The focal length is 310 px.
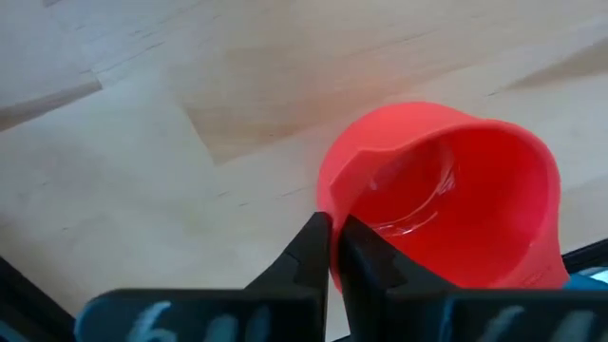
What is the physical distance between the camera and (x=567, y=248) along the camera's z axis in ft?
0.624

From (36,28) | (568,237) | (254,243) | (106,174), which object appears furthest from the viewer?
(568,237)

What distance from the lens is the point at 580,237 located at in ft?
0.613

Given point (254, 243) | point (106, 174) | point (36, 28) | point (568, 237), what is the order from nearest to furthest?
point (36, 28) < point (106, 174) < point (254, 243) < point (568, 237)

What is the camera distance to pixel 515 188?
0.115m

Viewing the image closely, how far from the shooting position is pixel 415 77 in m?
0.127

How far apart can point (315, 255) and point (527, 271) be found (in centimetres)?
9.2

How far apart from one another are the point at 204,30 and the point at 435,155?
105 mm

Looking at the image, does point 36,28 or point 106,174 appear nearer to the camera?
point 36,28

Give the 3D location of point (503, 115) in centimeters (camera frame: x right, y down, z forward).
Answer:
(9.1, -2.7, 14.0)

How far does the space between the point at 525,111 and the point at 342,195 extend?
10.7 cm

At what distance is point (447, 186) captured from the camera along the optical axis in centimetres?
13.7

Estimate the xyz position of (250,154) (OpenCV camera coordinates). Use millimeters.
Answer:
(-24, -8, 132)

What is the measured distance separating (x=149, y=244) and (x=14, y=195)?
56 mm

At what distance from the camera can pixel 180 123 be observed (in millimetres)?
122

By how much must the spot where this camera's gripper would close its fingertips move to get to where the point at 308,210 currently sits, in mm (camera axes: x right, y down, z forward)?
(-9, -1, 41)

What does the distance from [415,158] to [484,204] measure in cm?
3.3

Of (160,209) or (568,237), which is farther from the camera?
(568,237)

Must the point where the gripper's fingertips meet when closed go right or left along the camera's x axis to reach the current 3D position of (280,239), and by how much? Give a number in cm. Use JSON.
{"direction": "left", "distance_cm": 2.3}

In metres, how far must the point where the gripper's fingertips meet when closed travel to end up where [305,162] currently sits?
0.039

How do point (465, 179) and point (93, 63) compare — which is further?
point (465, 179)

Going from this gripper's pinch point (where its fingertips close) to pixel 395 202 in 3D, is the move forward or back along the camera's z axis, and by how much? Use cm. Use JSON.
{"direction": "forward", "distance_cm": 3.3}

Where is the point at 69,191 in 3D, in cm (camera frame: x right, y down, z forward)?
(-10.0, 0.8, 12.9)

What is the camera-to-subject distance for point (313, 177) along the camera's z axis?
142 mm

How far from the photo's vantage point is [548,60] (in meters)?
0.131

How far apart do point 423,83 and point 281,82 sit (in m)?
0.059

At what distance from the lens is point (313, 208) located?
0.492 feet
